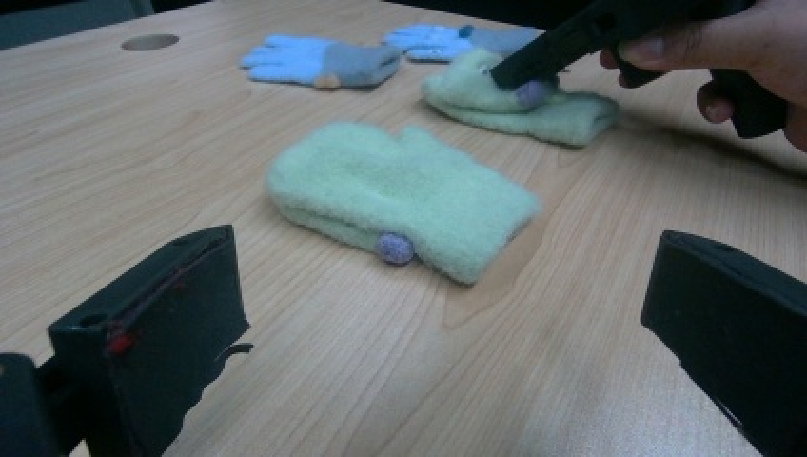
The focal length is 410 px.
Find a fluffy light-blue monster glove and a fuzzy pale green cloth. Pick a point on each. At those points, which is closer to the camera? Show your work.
Fluffy light-blue monster glove: at (309, 61), depth: about 32.2 cm
Fuzzy pale green cloth: at (362, 183), depth: about 18.4 cm
Depths: 18.4 < 32.2
Answer: fuzzy pale green cloth
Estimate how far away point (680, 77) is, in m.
0.334
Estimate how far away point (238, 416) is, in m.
0.125
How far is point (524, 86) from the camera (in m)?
0.246
